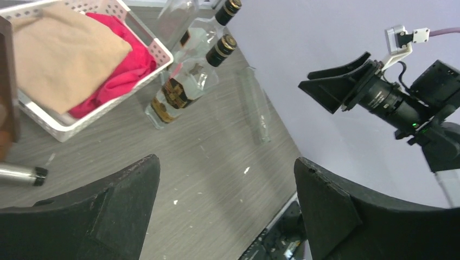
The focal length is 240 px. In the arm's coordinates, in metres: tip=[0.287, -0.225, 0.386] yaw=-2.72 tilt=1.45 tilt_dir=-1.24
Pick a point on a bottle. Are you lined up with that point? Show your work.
Bottle: pixel (192, 80)
Going straight down, the gripper lands at: (105, 230)
Offset right in the picture ≈ 0.046 m
Offset up in the picture ≈ 0.226 m
Picture right, in the arm's axes = (cos(yaw), sin(yaw)) = (cos(-2.72), sin(-2.72)) = (-0.912, -0.409)
Picture up, in the arm's axes = (-sin(yaw), cos(yaw)) = (0.409, -0.912)
Move = offset right × picture right + offset up × picture up = 0.046 × (-0.912, -0.409) + 0.226 × (0.409, -0.912) = (0.050, -0.225) m
Goal = tip + move = (0.287, -0.225) + (0.050, -0.225) = (0.337, -0.450) m
Length of the move = √(0.050² + (-0.225)²) = 0.230 m
Lined up (within 0.02 m)? 0.230 ≥ 0.02, so no
